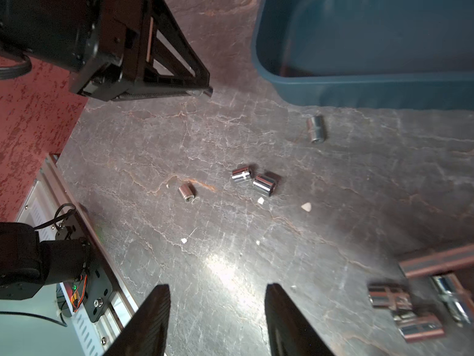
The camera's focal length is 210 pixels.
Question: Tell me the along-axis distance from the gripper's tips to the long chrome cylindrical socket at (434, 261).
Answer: 0.050 metres.

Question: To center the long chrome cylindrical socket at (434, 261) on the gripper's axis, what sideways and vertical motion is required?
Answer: 0.163 metres right; 0.031 metres down.

